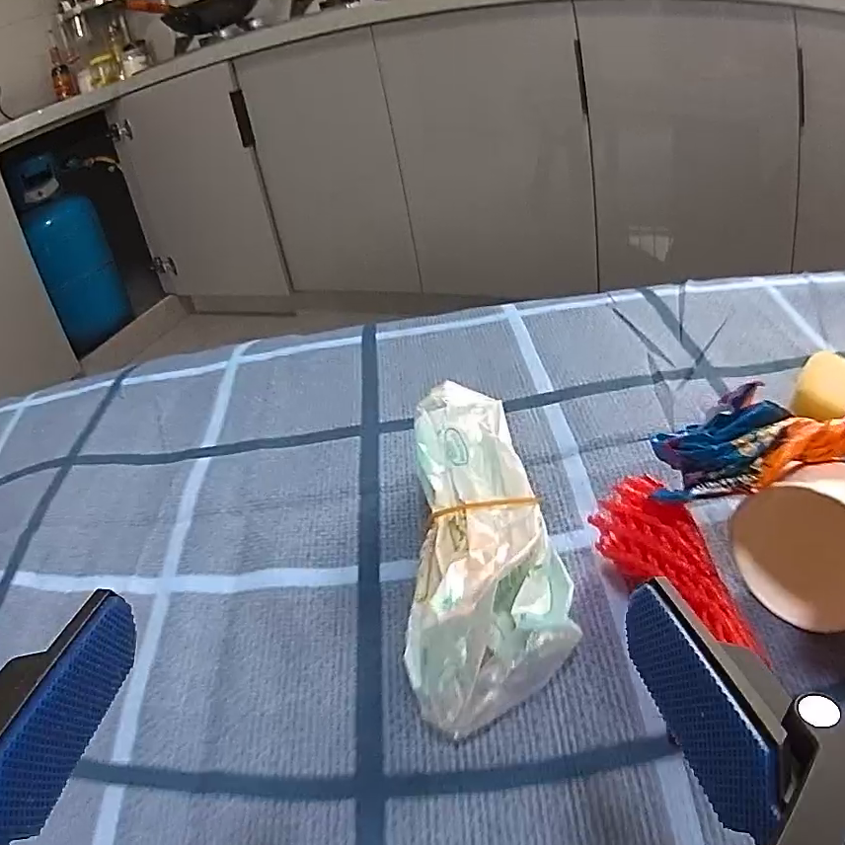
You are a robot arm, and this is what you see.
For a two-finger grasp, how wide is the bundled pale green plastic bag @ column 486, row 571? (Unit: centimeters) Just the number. 5.9
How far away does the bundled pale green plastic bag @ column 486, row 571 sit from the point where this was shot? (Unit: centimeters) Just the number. 22.6
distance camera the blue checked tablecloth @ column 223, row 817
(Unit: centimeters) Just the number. 18.6
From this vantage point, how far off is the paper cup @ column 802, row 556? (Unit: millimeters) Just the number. 192
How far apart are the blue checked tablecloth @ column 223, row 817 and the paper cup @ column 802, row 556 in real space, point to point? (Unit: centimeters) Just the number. 24.2
